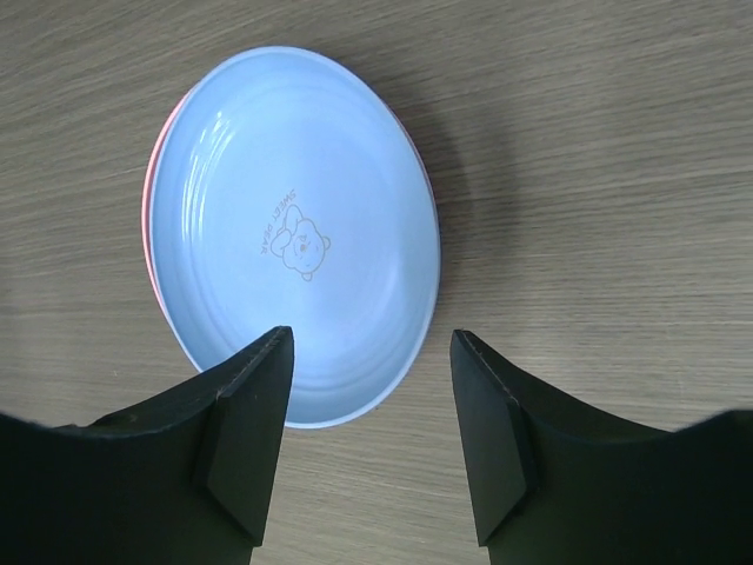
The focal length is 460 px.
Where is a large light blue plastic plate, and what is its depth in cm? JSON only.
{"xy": [294, 212], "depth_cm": 26.1}
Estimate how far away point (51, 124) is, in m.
0.354
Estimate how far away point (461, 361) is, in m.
0.127
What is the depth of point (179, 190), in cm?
28.5
